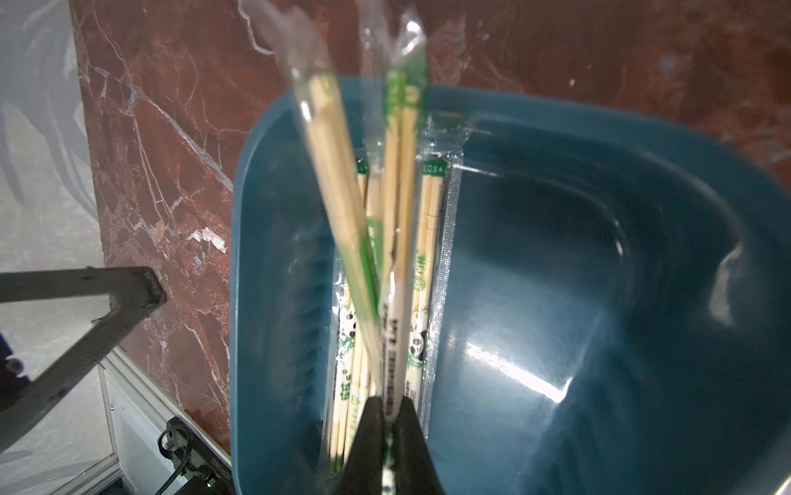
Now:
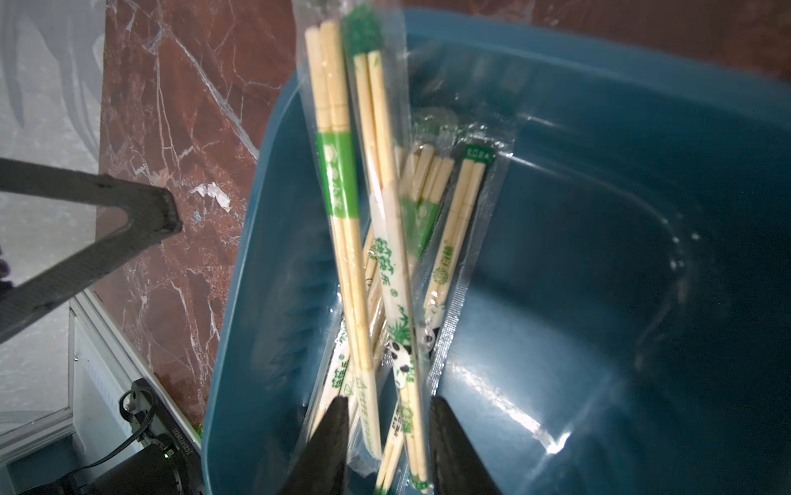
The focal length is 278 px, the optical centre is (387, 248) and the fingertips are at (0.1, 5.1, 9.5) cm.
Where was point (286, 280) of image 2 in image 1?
[284, 310]
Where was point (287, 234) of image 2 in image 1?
[275, 272]
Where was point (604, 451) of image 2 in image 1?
[604, 389]
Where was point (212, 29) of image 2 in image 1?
[179, 86]
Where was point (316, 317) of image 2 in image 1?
[317, 338]
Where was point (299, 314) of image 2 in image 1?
[302, 338]
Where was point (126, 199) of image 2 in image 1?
[111, 284]
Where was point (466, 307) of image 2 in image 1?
[448, 301]
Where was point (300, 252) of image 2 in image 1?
[293, 283]
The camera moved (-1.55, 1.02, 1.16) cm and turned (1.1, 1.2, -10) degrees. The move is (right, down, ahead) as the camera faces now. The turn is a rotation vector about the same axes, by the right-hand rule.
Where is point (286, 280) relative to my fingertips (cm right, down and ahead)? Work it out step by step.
Same point in image 1: (284, 310)
Lens distortion: small
Corrected for the turn = (284, 310) rotated by (-1.1, -1.2, 10) degrees = (267, 297)
Shift in x = 267 - 286 = -19 px
Pixels from centre = 267 - 387 = -120 px
Depth = (focal length * move right - pixels from centre * move ahead) / shift = (278 * (-1.55) - (-120) * 1.16) / (-19) = (-430.9 - (-139.2)) / (-19) = -291.7 / (-19) = 15.4 cm
Right of the camera ≈ -5.6 cm
Down from the camera ≈ 1.6 cm
Offset = (right, down, depth) - fingertips = (-5.6, 1.6, 15.4) - (0.1, 5.1, 9.5) = (-5.7, -3.5, 5.9) cm
Between the fingers? no
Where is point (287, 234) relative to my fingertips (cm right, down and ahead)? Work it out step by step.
Same point in image 1: (275, 272)
Lens distortion: small, but non-square pixels can throw off triangulation
Depth ≈ 13.4 cm
Right of the camera = (x - centre x) * depth / focal length = (287 - 387) * 13.4 / 278 = -4.8 cm
Down from the camera = (y - centre y) * depth / focal length = (234 - 248) * 13.4 / 278 = -0.7 cm
Offset = (right, down, depth) - fingertips = (-4.8, -0.7, 13.4) - (0.1, 5.1, 9.5) = (-4.9, -5.8, 3.9) cm
Between the fingers? no
